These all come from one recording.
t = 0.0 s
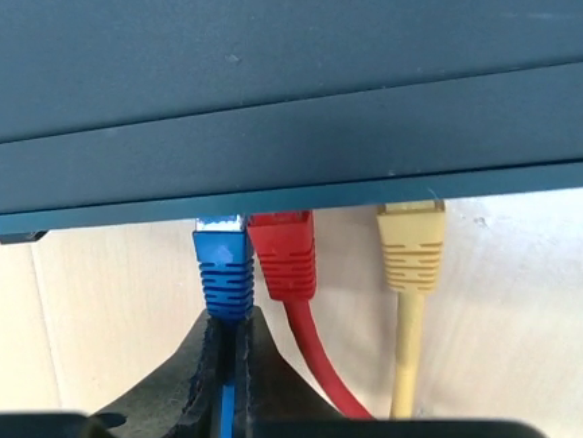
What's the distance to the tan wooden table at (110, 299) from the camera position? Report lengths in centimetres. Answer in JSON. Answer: {"estimate_cm": 17.1}
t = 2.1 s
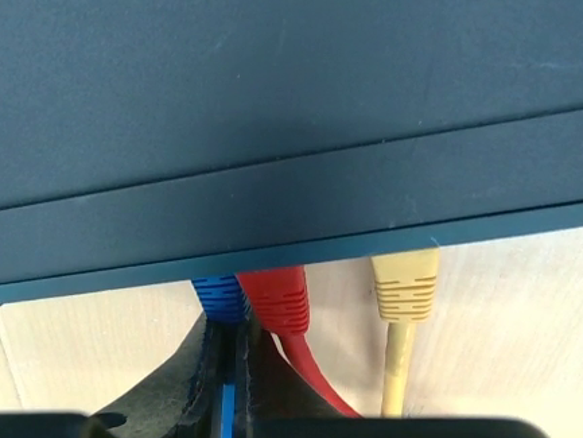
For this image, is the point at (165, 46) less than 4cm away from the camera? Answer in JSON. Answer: {"estimate": false}
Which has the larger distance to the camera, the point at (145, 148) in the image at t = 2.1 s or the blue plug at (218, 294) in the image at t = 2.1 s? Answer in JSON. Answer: {"estimate": "blue plug at (218, 294) in the image at t = 2.1 s"}
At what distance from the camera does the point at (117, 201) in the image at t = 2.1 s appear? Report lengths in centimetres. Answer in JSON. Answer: {"estimate_cm": 8.5}
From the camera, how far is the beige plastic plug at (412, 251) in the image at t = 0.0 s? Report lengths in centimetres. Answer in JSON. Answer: {"estimate_cm": 11.3}
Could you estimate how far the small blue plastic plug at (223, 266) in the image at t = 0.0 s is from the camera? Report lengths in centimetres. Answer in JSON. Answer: {"estimate_cm": 12.1}
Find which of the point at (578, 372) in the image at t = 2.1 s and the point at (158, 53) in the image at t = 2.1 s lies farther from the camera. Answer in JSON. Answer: {"estimate": "point at (578, 372) in the image at t = 2.1 s"}
